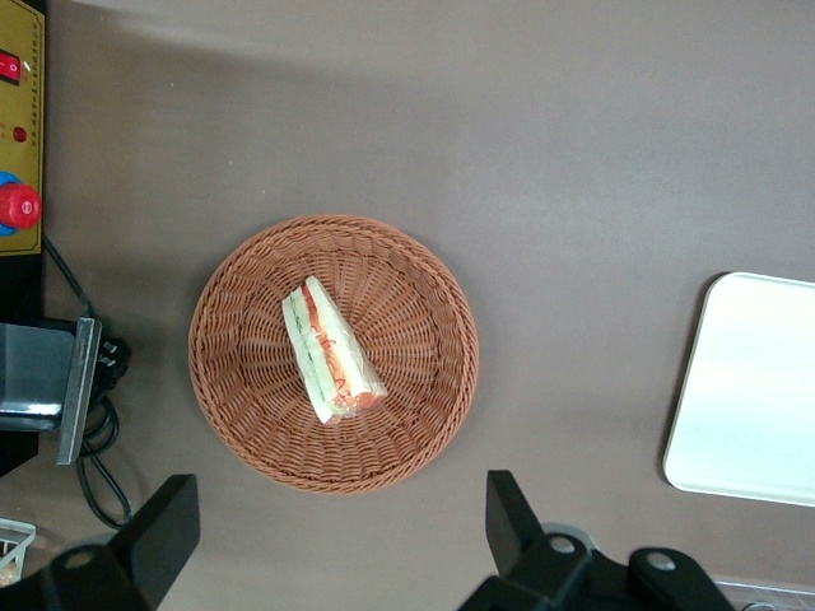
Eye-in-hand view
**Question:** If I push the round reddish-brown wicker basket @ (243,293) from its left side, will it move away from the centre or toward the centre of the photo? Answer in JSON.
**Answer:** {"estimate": "toward the centre"}

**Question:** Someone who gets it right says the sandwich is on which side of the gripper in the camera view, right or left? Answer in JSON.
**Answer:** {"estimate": "left"}

